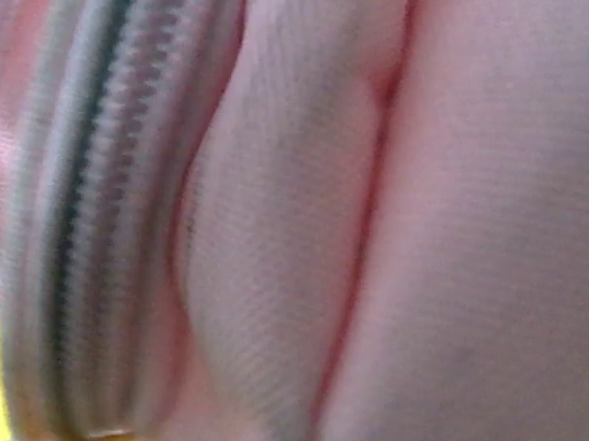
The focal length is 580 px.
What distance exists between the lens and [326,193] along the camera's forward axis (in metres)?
0.066

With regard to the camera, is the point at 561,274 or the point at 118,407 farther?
the point at 118,407

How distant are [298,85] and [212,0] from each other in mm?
15

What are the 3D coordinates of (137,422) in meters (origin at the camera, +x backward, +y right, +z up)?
(-0.076, -0.021, -0.027)

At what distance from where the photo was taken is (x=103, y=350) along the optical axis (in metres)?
0.072

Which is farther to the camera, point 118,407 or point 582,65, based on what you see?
point 118,407

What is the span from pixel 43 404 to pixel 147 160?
36mm

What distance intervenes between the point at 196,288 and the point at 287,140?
0.021 m

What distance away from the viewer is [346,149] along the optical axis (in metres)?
0.066

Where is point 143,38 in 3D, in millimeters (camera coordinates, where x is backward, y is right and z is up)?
(-67, -17, 21)

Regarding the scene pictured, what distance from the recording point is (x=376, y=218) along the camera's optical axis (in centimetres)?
6.6

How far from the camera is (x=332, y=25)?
6.4cm

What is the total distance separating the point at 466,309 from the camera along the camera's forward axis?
57 millimetres

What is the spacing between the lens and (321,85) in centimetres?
6.5

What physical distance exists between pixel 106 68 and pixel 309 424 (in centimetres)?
4.7

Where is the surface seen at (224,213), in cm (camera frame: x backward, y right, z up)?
(-6.7, -0.8, 0.1)

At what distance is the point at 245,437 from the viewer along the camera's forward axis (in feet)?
0.207

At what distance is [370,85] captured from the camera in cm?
6.6

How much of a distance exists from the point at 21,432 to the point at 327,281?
0.158ft
